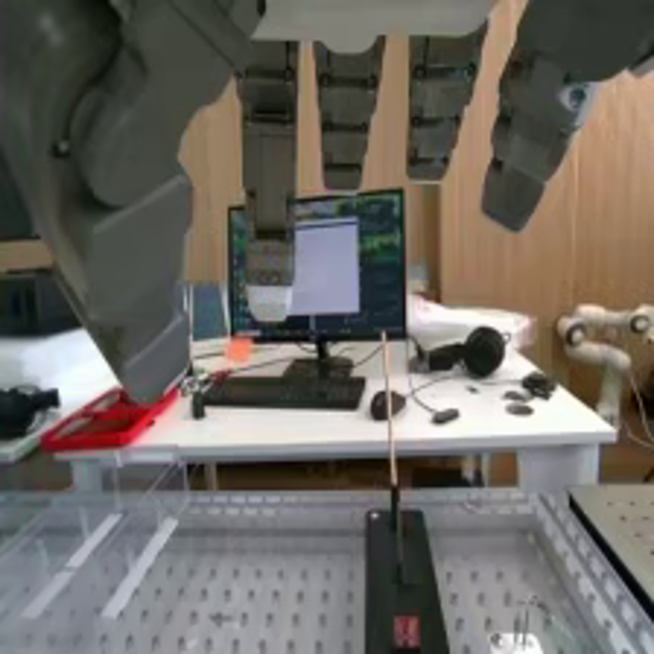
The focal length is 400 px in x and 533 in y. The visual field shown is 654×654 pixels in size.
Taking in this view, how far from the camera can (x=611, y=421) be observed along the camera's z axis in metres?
2.54

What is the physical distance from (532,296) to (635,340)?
79.1cm

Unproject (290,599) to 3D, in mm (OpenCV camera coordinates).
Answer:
(-40, 202, 389)

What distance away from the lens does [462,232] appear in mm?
2654

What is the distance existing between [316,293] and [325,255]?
89mm

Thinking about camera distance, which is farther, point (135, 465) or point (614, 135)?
point (614, 135)

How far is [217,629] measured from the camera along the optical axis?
36.6cm

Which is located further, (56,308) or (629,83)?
(629,83)

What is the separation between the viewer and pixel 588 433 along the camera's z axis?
0.80 metres

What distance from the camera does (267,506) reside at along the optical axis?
52.3 centimetres

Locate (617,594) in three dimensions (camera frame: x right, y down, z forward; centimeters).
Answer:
(26.6, 18.8, 36.9)

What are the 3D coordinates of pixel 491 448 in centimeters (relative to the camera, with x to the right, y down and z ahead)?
(32.9, 18.9, 81.5)

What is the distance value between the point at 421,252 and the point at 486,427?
217.6cm

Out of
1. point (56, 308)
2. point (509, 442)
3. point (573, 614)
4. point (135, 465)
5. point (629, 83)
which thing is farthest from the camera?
point (629, 83)

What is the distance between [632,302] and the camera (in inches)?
107.61

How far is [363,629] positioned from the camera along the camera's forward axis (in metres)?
0.35

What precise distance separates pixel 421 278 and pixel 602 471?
142.6 centimetres

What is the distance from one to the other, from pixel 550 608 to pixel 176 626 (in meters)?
0.34

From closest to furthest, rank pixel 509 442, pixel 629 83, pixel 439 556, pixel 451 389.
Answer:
pixel 439 556 → pixel 509 442 → pixel 451 389 → pixel 629 83

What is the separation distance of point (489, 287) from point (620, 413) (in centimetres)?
117.9

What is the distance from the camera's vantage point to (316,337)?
1199 mm

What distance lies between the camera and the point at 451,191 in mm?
2630

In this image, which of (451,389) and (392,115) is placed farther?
(392,115)
